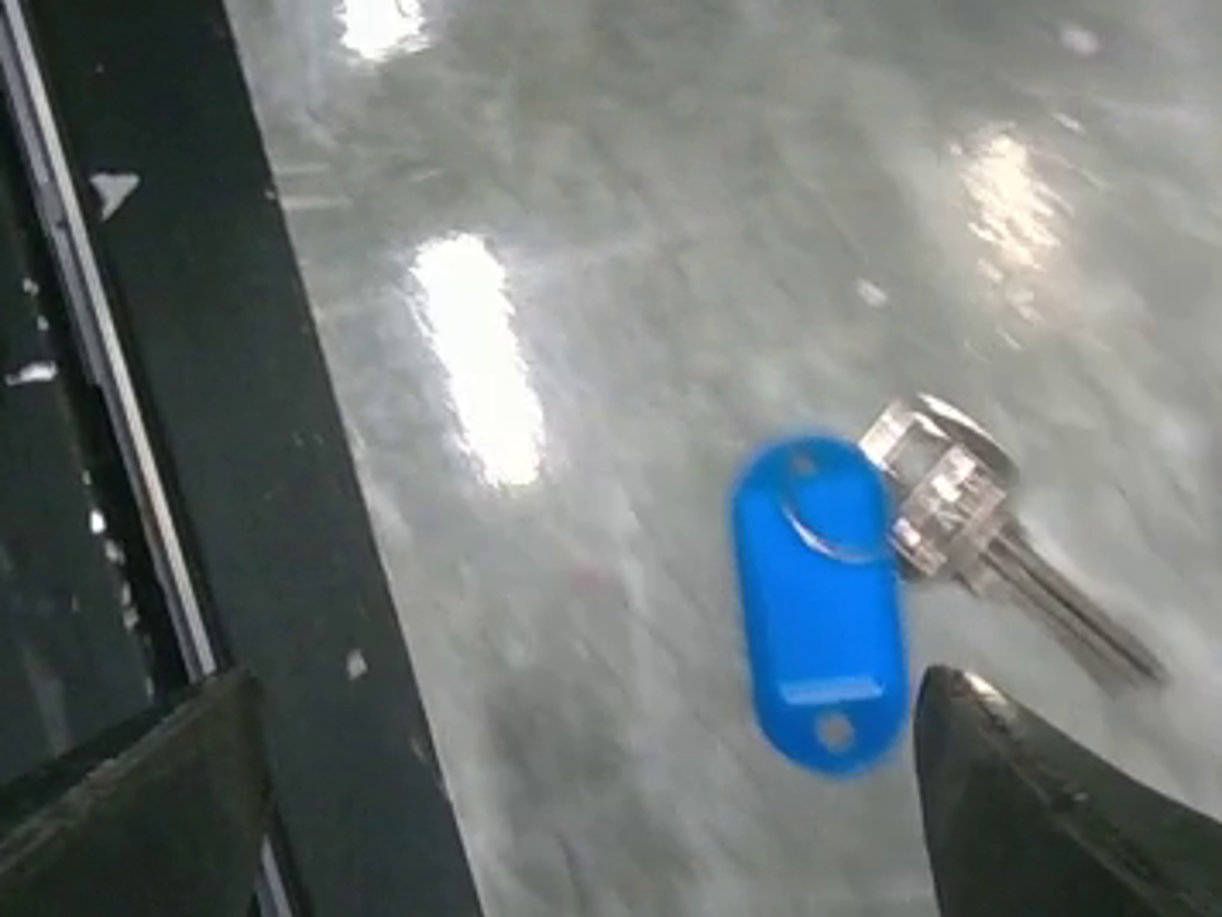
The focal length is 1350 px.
How much does the blue key tag measure along its longest side in cm? Round it.
5 centimetres
For a two-finger grasp, how wide is the blue key tag in cm? Round it.
2 centimetres
